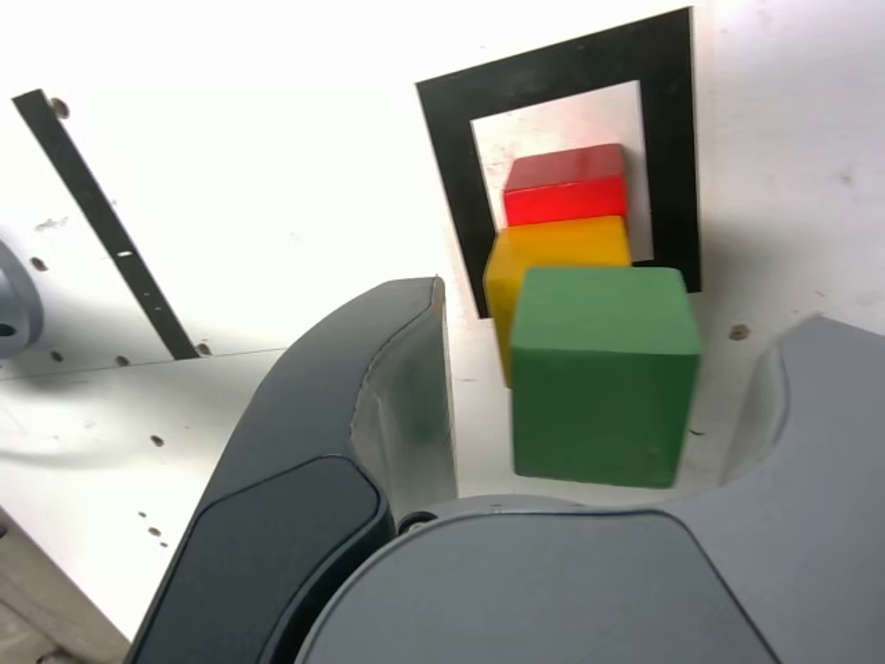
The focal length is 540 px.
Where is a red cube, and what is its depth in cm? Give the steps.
Position in the image: (578, 183)
Edges: (505, 188), (625, 180)
Apparent size = √((625 - 505)² + (188 - 180)²) = 120 px
Physical size ≈ 3.8 cm
Depth = focal length · physical size / apparent size = 540 · 3.8 / 120 = 17.1 cm
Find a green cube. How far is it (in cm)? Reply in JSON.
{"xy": [575, 397], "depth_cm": 11.7}
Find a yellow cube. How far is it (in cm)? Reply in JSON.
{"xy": [585, 242], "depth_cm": 16.3}
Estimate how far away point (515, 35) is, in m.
0.189
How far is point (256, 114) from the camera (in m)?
0.226
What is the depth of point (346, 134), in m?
0.222
